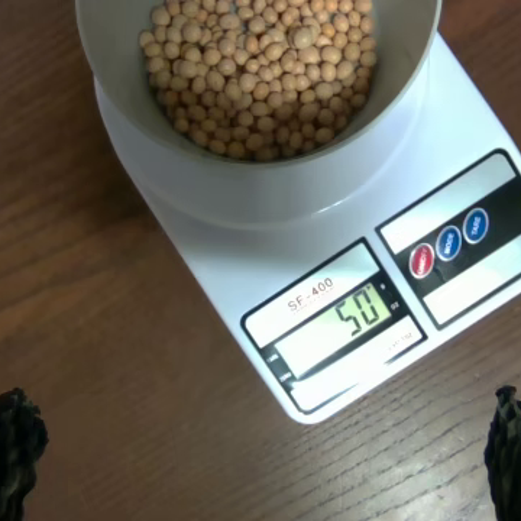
(1) Say whether the arm needs to shift left or right to align with the scale near [497, 282].
Solution: Right
(2) Depth to the scale near [497, 282], please. Round it. Write numbers in words.
Solution: Eight inches
